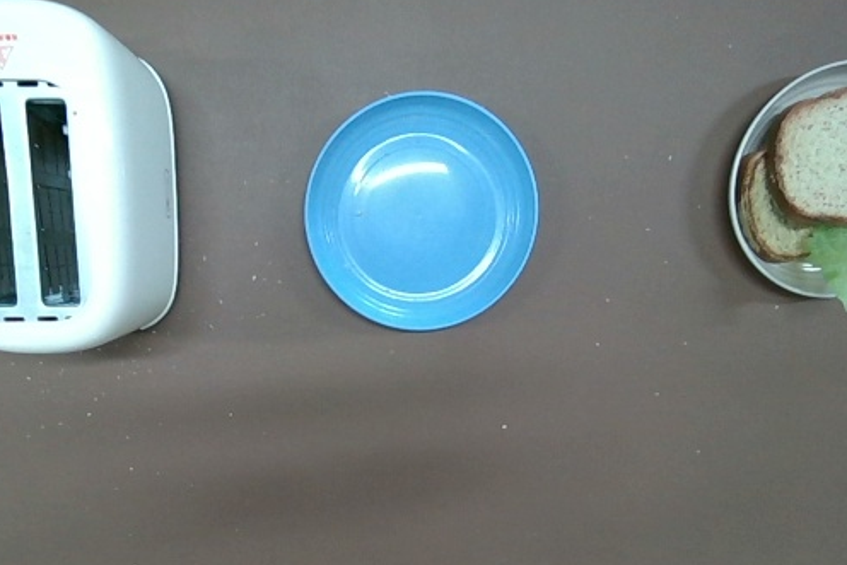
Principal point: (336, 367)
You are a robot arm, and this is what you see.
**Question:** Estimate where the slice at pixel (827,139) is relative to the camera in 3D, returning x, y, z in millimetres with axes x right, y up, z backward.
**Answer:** (399, 187, -535)

